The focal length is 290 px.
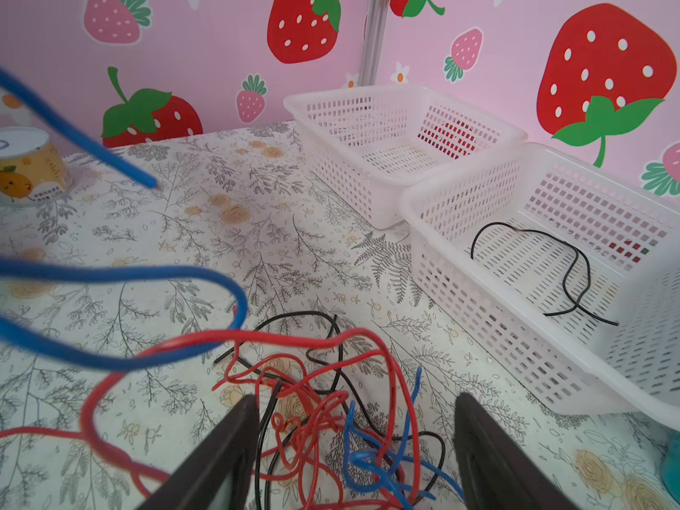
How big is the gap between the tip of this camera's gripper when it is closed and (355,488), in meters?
0.157

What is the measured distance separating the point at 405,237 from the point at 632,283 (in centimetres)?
32.3

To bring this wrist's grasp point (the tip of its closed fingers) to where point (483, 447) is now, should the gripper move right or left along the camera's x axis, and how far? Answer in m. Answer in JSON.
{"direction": "right", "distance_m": 0.031}

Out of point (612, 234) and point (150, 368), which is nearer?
point (150, 368)

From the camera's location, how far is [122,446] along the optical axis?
0.715ft

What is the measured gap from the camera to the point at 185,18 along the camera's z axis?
0.492 m

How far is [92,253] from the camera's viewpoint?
13.17 inches

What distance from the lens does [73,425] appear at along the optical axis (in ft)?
0.734

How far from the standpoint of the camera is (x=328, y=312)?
0.312 metres

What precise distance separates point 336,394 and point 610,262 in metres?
0.443

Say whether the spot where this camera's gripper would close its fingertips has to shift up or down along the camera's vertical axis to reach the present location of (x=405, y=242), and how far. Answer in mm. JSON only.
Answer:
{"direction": "up", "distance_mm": 66}

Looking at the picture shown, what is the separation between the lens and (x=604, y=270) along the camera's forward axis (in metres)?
0.398

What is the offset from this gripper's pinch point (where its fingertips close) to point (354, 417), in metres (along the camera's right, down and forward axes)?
(0.007, 0.079, 0.147)

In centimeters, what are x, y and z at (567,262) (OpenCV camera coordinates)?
(33.8, 1.1, 40.3)

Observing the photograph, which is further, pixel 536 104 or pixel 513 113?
pixel 513 113

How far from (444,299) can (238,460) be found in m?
0.262

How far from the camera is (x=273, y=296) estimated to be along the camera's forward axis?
1.047ft

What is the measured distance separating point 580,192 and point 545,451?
358mm

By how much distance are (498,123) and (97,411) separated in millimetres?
638

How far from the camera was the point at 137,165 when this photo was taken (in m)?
0.457

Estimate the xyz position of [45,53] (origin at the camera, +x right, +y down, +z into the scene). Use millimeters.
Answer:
(-421, -270, 430)

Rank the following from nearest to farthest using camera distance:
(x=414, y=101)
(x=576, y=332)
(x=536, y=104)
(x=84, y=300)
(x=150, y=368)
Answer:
(x=150, y=368), (x=84, y=300), (x=576, y=332), (x=536, y=104), (x=414, y=101)

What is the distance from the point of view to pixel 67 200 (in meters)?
0.389

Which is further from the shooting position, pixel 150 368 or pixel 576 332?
pixel 576 332

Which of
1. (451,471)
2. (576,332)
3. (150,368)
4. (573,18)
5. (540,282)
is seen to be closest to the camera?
(451,471)

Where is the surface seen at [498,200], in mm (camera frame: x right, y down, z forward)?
(253, -81, 437)

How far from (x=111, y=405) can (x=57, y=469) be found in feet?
0.133
